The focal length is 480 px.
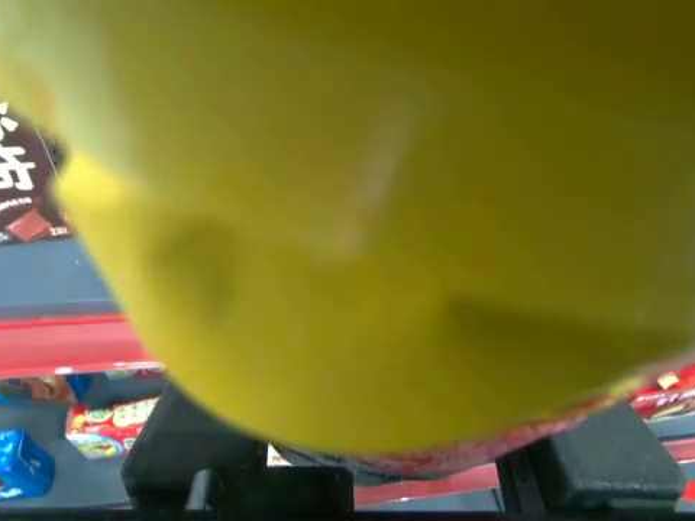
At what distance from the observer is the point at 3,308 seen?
290 millimetres

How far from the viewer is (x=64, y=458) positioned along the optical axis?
562 mm

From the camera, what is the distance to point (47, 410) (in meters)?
0.591

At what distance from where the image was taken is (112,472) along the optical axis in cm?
56.2

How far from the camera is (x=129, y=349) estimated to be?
301 millimetres

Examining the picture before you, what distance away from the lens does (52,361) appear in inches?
11.43

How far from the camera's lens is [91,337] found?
29.4cm

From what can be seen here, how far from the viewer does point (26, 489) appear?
507 millimetres

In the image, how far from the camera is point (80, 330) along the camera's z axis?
29.3 centimetres
